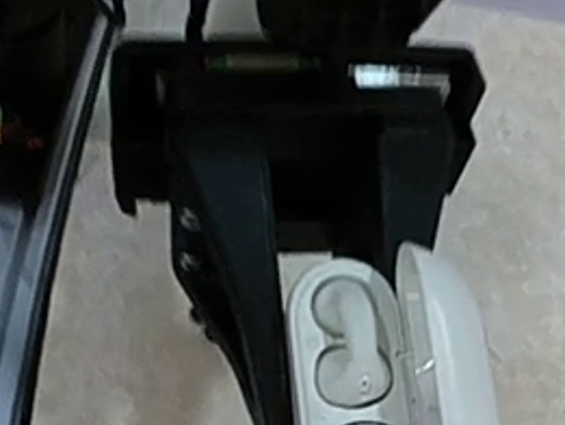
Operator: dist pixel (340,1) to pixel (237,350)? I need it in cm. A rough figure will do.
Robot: It's about 9 centimetres.
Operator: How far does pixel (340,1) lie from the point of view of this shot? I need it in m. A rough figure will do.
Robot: Somewhere near 0.14 metres.
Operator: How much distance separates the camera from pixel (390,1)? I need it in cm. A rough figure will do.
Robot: It's about 14 centimetres away.
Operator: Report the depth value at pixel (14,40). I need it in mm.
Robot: 403 millimetres from the camera.
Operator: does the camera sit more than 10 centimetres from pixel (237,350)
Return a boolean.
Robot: True
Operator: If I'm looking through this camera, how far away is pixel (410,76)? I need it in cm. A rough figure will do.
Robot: That's 19 centimetres.
